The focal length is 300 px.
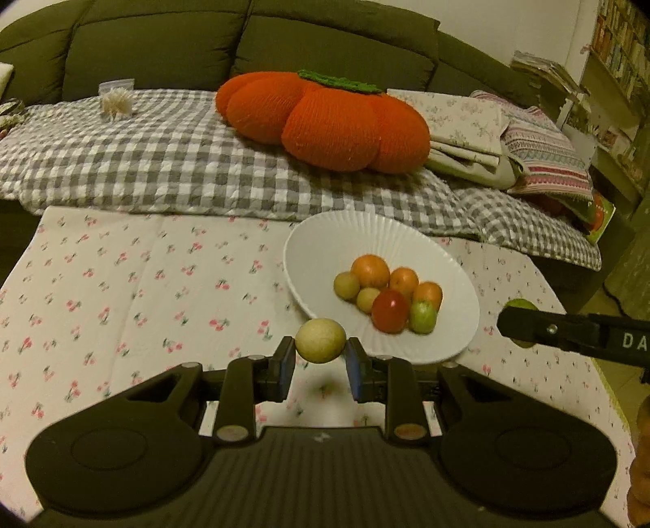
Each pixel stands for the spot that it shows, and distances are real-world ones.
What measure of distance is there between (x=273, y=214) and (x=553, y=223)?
690 mm

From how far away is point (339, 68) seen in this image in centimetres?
71.7

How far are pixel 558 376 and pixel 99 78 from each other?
123.5 centimetres

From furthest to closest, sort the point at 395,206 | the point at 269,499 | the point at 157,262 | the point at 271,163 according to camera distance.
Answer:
the point at 395,206
the point at 271,163
the point at 157,262
the point at 269,499

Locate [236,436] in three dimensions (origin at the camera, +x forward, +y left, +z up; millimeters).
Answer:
(60, 19, -37)

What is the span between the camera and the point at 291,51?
0.686 meters

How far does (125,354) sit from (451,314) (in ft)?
1.022

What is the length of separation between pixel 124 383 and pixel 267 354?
12.2cm

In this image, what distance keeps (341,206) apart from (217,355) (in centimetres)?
25.4

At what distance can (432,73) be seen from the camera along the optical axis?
30.01 inches

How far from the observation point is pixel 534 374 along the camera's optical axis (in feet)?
0.939

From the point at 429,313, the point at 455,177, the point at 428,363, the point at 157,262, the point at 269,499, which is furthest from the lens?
the point at 455,177

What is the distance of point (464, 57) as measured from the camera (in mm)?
761

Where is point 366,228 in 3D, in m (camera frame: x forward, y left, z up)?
(0.368, -0.056, 0.055)

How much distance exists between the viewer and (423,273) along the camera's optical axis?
347mm

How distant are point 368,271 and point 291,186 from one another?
0.535 feet

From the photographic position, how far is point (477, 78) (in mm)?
789

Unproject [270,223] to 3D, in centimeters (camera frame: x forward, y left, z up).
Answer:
(37.5, 6.3, 6.3)

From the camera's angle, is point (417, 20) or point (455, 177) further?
point (417, 20)

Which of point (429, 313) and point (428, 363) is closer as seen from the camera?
point (428, 363)

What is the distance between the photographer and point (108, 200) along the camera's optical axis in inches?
12.28

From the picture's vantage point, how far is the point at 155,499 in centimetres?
3.6

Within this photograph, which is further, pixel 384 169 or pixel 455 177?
pixel 455 177
